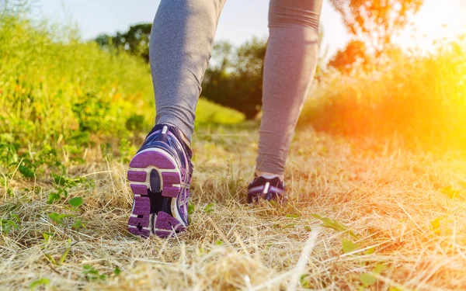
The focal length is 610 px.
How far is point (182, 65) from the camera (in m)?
1.095
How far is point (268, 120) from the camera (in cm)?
131.0
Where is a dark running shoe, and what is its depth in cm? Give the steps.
Location: (160, 184)
Edges: (155, 234), (167, 124)
Apparent size = √((167 - 155)² + (234 - 124)²) = 111 px
Actual size ≈ 19.0 cm
Distance from the camera = focal length × actual size / apparent size = 610 × 19.0 / 111 = 104.4 cm
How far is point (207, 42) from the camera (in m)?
1.131
